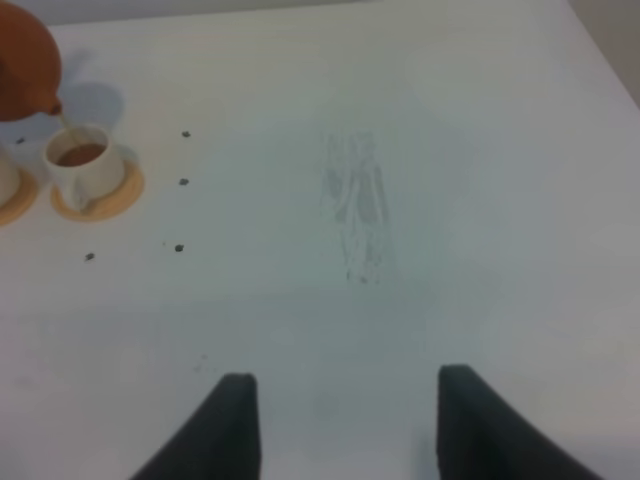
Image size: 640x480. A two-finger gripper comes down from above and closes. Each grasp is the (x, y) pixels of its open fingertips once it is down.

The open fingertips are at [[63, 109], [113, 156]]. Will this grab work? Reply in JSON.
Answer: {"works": false, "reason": "finger_hits_object"}

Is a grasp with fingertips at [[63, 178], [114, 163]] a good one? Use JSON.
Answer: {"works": false, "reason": "too_narrow"}

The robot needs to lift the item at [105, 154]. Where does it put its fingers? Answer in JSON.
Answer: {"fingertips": [[42, 192], [136, 159]]}

